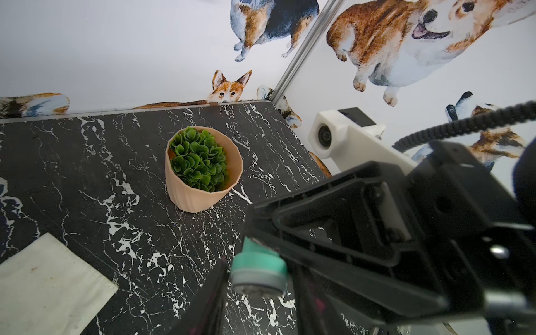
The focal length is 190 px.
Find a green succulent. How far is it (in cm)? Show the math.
Pixel: (198, 164)
Edges: (170, 163), (225, 155)
Apparent span = sqrt((225 - 170)**2 + (163 - 155)**2) = 56 px
Real span ~ 10.0 cm
Distance = focal length * real span / apparent span = 190 * 10.0 / 56 = 33.9 cm
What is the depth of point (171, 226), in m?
0.36
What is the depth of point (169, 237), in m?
0.35
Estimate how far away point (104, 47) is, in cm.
35.1
